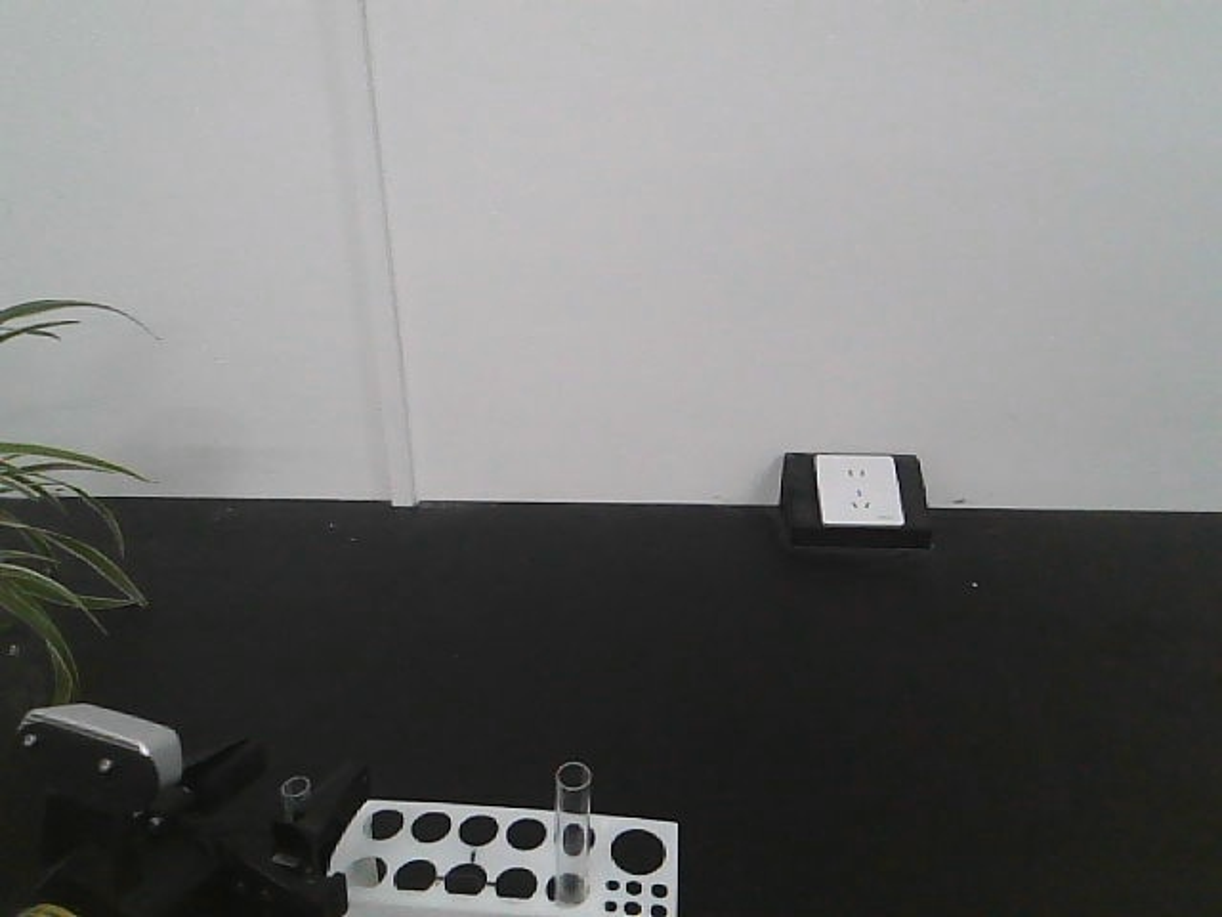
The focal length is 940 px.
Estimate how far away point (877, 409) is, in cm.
103.0
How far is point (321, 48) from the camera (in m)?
0.90
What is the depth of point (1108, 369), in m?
1.00
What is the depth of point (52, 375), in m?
1.04
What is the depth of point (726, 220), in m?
0.95
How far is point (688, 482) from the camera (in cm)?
107.3
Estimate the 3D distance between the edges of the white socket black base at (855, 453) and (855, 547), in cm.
10.4
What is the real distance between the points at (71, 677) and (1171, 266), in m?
1.10
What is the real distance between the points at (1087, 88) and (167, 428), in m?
1.03
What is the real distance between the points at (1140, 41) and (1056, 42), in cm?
7.1
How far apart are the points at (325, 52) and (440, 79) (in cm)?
11.3
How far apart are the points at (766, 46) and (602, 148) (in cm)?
17.9
